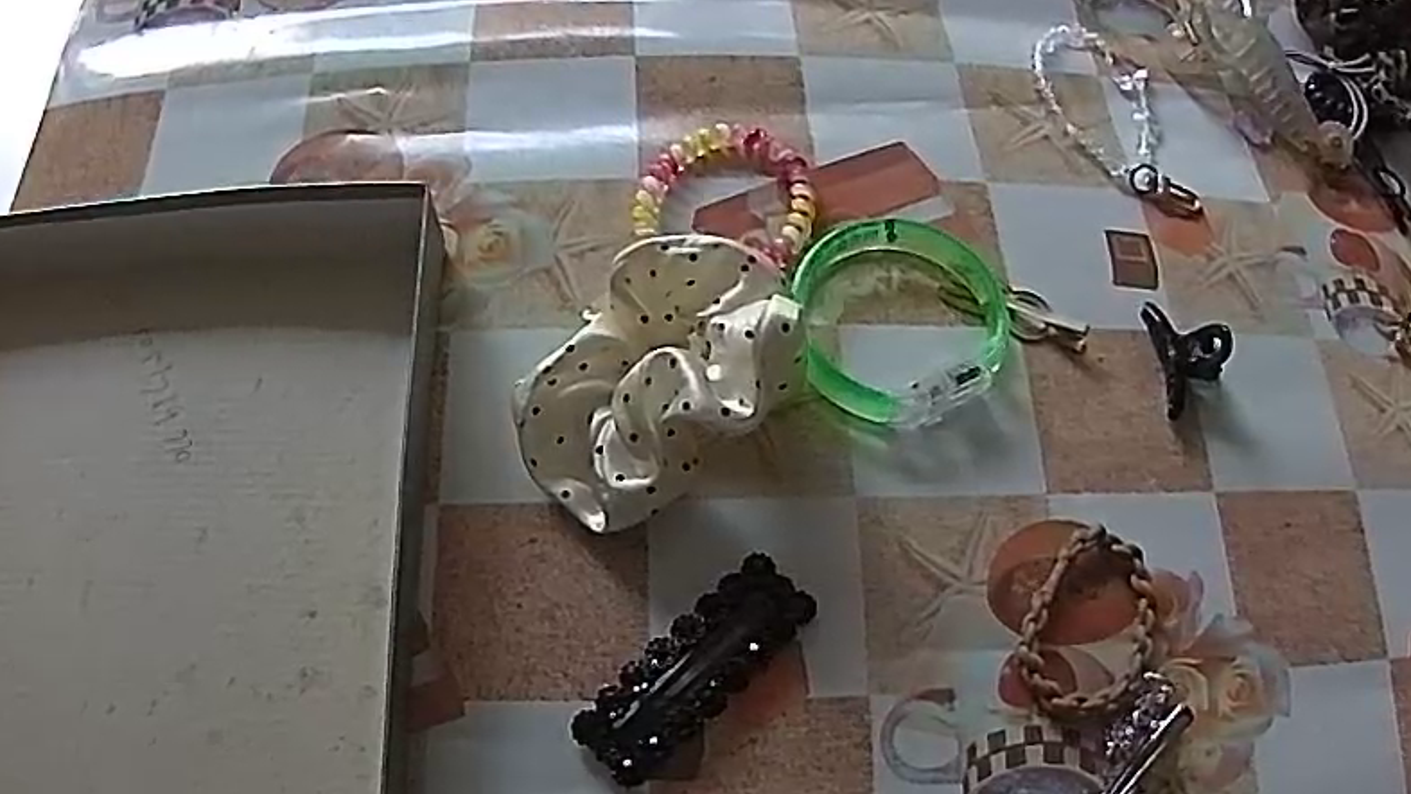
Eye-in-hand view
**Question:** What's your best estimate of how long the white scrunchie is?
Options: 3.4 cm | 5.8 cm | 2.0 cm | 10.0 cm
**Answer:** 10.0 cm

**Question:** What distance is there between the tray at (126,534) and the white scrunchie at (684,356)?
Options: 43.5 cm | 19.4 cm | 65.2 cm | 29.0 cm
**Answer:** 19.4 cm

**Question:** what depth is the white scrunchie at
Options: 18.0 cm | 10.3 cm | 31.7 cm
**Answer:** 31.7 cm

